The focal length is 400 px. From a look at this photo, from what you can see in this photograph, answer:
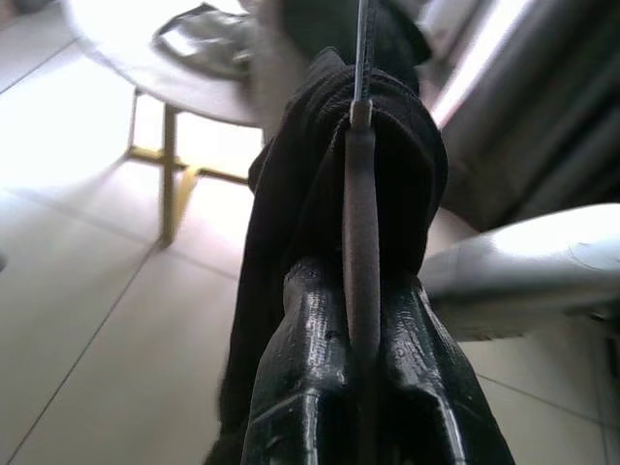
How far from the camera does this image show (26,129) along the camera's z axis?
970mm

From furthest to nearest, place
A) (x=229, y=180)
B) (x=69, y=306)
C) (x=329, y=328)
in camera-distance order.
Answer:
(x=229, y=180), (x=69, y=306), (x=329, y=328)

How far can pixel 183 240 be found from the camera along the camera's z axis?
92.7 cm

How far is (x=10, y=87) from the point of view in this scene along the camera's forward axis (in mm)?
1024

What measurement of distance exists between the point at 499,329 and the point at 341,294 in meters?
0.29

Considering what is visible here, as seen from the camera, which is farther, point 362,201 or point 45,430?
point 45,430

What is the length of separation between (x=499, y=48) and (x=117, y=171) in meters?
1.06

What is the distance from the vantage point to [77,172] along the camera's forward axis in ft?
3.09

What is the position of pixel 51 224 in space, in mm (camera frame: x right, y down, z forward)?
(-582, -26, 868)

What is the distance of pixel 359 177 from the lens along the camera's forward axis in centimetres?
7.4

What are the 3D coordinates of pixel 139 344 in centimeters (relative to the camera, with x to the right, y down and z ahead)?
(-35.4, 22.4, 80.3)

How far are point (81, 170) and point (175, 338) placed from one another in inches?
19.11

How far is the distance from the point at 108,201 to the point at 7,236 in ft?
0.69

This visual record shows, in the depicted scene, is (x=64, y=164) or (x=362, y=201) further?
(x=64, y=164)

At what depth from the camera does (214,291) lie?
0.89 metres

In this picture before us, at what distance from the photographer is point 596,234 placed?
10.98 inches

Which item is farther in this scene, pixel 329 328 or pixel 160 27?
pixel 160 27

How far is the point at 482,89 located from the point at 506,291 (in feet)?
3.35

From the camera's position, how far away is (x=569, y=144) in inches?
40.73

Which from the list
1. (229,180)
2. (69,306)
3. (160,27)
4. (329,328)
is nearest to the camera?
(329,328)

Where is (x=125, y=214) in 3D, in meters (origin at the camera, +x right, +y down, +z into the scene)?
(-0.441, -0.050, 0.920)

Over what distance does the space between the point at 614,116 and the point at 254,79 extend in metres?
0.84

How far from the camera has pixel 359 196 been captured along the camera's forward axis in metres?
0.07
